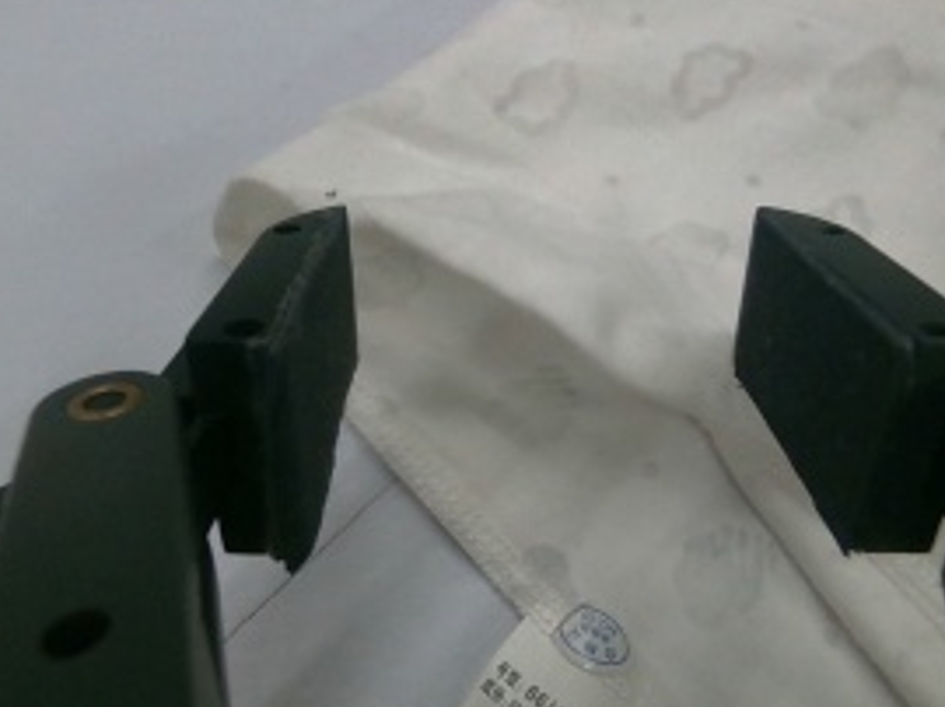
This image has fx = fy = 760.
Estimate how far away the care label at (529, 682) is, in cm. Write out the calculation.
Real size ≈ 2.4 cm
Edge pixels: (477, 682), (624, 682)
Size in the image = 624 − 477 = 147 px
Depth = focal length × real size ÷ size in the image = 760 × 2.4 ÷ 147 = 12.4 cm
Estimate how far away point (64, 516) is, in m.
0.062
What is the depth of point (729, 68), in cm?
18.3
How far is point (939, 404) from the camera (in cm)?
7.8
